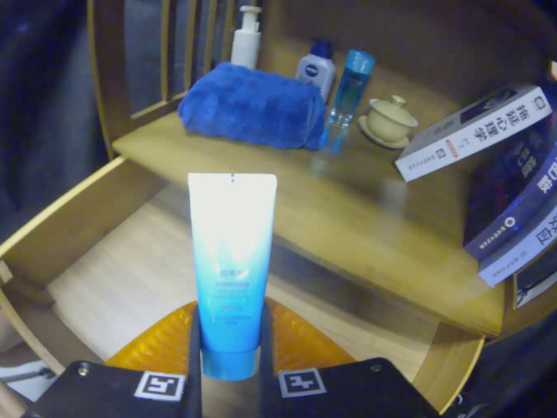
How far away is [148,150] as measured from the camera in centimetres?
26.7

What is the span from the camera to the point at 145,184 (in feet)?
1.12

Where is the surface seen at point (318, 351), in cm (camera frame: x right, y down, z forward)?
(1.8, 6.3, 9.1)

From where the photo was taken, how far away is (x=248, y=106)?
0.873 ft

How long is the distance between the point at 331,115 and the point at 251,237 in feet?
1.20

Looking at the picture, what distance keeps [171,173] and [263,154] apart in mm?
106

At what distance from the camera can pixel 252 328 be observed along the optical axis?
11.9 cm

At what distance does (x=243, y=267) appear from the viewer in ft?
0.36

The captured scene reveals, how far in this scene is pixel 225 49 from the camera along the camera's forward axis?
351 mm

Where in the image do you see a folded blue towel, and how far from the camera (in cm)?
(251, 106), 26.7 cm

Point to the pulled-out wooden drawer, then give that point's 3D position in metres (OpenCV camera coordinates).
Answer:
[70,224], at (-0.243, 0.024, 0.246)

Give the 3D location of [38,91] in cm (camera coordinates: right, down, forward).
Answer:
(-52.1, -30.8, 35.7)

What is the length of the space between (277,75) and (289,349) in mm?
373

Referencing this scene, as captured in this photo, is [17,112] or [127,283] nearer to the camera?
[127,283]

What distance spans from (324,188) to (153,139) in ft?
0.68

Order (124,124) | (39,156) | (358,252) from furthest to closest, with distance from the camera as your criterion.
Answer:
(39,156), (124,124), (358,252)

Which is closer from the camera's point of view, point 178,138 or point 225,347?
point 225,347

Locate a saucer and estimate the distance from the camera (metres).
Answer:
[367, 132], 0.374 metres

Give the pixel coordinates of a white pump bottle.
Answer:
(246, 38)

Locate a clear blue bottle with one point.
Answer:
[349,97]

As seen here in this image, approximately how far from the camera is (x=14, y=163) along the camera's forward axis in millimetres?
396

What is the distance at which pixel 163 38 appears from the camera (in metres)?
0.24

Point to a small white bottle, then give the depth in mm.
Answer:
(316, 70), 374 mm
